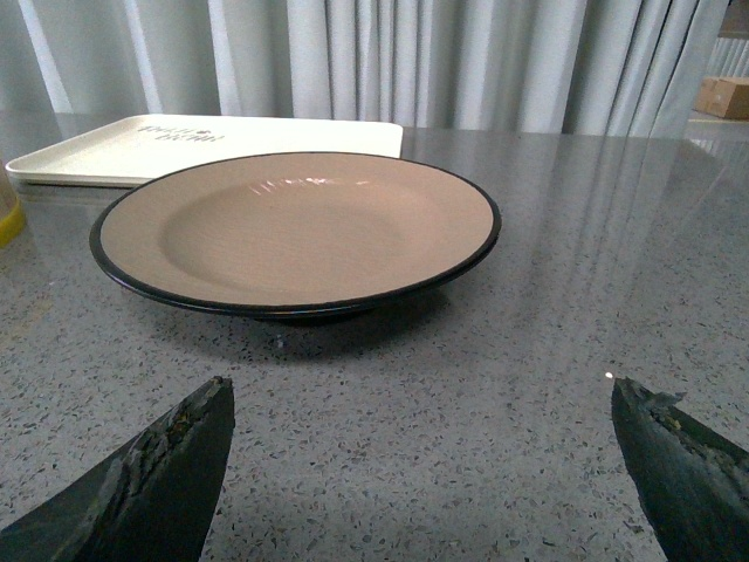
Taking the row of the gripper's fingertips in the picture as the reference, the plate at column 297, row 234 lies above it.
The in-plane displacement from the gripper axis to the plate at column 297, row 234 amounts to 6 cm left and 6 cm down.
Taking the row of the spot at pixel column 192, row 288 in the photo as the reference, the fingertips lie below it.
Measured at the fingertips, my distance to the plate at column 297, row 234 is 23 cm.
